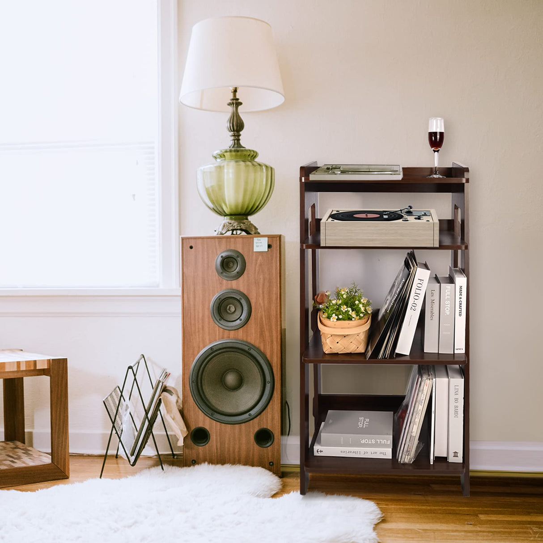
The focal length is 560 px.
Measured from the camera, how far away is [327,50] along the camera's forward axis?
230 cm

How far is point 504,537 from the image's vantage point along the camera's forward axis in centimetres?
171

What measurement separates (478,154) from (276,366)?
45.8 inches

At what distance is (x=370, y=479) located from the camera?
7.18ft

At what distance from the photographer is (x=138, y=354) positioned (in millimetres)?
2447

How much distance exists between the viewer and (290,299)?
92.9 inches

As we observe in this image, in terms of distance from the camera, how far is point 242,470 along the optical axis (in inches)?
81.3

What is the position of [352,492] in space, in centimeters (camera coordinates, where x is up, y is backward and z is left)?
(-80, -204, -29)

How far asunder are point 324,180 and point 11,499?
1526 mm

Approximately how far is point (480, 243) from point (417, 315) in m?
0.57

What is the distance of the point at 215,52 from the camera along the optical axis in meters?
1.98

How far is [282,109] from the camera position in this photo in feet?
7.65

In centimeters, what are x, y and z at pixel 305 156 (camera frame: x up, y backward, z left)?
(48, -233, -14)

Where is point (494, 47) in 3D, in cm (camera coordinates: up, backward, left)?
(88, -222, -88)

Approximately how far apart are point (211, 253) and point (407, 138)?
36.5 inches

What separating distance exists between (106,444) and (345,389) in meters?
1.06

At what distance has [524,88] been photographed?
2.22 m

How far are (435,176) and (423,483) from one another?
116 centimetres
